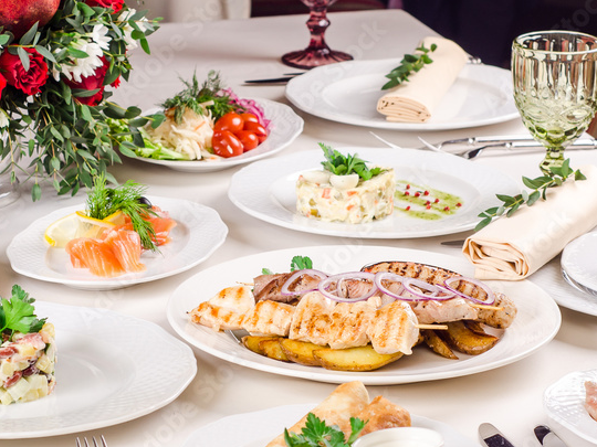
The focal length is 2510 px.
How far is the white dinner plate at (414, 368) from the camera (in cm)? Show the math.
Opposite edges: (167, 304), (560, 326)
Real size ~ 29.5 cm
Apparent size = sqrt((560 - 167)**2 + (326 - 304)**2) = 394 px
Distance = focal length * real size / apparent size = 2510 * 29.5 / 394 = 187.9 cm
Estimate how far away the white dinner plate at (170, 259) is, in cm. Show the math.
Opposite edges: (7, 257), (227, 232)
Real size ~ 18.1 cm
Apparent size = sqrt((227 - 7)**2 + (257 - 232)**2) = 221 px
Distance = focal length * real size / apparent size = 2510 * 18.1 / 221 = 205.6 cm
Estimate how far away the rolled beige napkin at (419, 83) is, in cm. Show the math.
Opposite edges: (450, 40), (393, 121)
Real size ~ 9.6 cm
Apparent size = sqrt((450 - 393)**2 + (121 - 40)**2) = 99 px
Distance = focal length * real size / apparent size = 2510 * 9.6 / 99 = 243.4 cm
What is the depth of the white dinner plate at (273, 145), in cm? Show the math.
Opposite edges: (139, 159), (303, 120)
Real size ~ 15.7 cm
Apparent size = sqrt((303 - 139)**2 + (159 - 120)**2) = 169 px
Distance = focal length * real size / apparent size = 2510 * 15.7 / 169 = 233.2 cm
